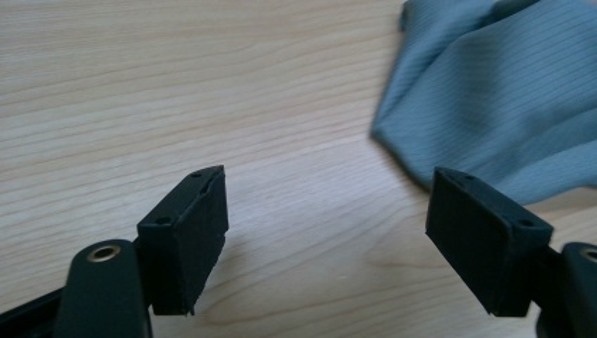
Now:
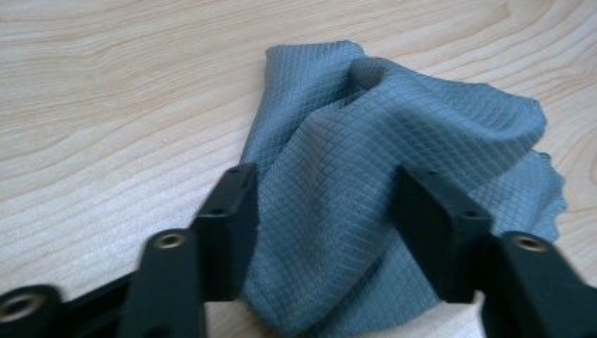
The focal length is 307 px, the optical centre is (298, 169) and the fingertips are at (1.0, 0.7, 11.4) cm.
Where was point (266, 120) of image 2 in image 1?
[414, 45]
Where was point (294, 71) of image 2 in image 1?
[439, 9]
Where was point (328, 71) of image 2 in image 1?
[474, 6]
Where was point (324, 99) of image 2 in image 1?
[468, 28]
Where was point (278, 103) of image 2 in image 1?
[423, 34]
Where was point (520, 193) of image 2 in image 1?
out of view
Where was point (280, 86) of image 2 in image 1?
[425, 22]
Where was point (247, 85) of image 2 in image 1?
[384, 29]
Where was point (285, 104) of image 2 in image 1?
[431, 34]
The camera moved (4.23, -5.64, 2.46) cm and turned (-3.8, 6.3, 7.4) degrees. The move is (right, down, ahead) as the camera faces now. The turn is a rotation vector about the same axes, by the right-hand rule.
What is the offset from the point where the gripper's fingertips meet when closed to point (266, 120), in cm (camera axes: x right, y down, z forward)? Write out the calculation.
Same point in image 1: (414, 45)
Lens distortion: small
Corrected for the turn = (414, 45) rotated by (3.8, -6.3, -7.4) degrees = (362, 13)
Parallax in y = 13 - 120 = -107 px
Pixels from centre = 13 - 169 = -156 px
Depth = (focal length * move down - pixels from centre * move ahead) / parallax = (307 * (-5.64) - (-156) * 2.46) / (-107) = (-1731.48 - (-383.76)) / (-107) = -1347.72 / (-107) = 12.6 cm
Right of the camera = (x - centre x) * depth / focal length = (266 - 298) * 12.6 / 307 = -1.3 cm
Down from the camera = (y - centre y) * depth / focal length = (120 - 169) * 12.6 / 307 = -2.0 cm
Offset = (right, down, depth) - fingertips = (-1.3, -2.0, 12.6) - (1.0, 0.7, 11.4) = (-2.3, -2.7, 1.2) cm
Between the fingers? no
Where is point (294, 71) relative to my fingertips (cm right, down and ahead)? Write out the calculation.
Same point in image 1: (439, 9)
Lens distortion: small
Corrected for the turn = (439, 9) rotated by (3.8, -6.3, -7.4) degrees = (382, -26)
Parallax in y = -26 - 71 = -97 px
Pixels from centre = -26 - 169 = -195 px
Depth = (focal length * move down - pixels from centre * move ahead) / parallax = (307 * (-5.64) - (-195) * 2.46) / (-97) = (-1731.48 - (-479.7)) / (-97) = -1251.78 / (-97) = 12.9 cm
Right of the camera = (x - centre x) * depth / focal length = (294 - 298) * 12.9 / 307 = -0.2 cm
Down from the camera = (y - centre y) * depth / focal length = (71 - 169) * 12.9 / 307 = -4.1 cm
Offset = (right, down, depth) - fingertips = (-0.2, -4.1, 12.9) - (1.0, 0.7, 11.4) = (-1.2, -4.8, 1.5) cm
Between the fingers? no
